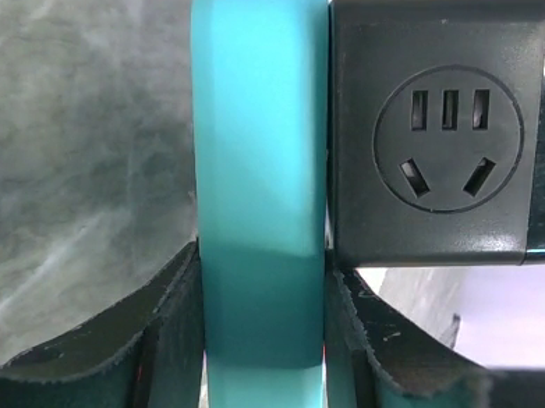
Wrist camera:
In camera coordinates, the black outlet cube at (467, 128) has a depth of 11.7 cm.
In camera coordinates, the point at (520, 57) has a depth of 11.3 cm.
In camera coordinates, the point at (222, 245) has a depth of 12.8 cm.
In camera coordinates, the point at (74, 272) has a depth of 19.2 cm.
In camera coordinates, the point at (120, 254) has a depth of 20.8 cm.
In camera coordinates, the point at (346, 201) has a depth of 12.2 cm.
